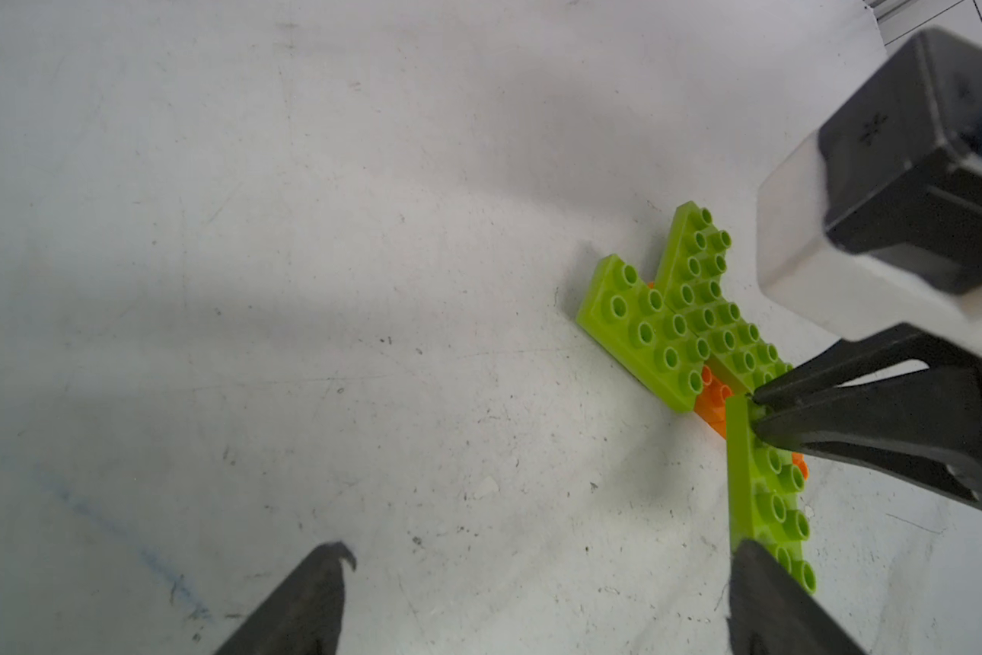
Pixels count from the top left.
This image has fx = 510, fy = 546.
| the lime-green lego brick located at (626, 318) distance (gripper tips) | 12.2 centimetres |
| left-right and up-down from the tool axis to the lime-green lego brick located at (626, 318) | 4.6 centimetres to the right; 2.0 centimetres down |
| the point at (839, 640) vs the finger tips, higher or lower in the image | lower |
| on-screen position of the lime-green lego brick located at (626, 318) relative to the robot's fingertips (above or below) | above |
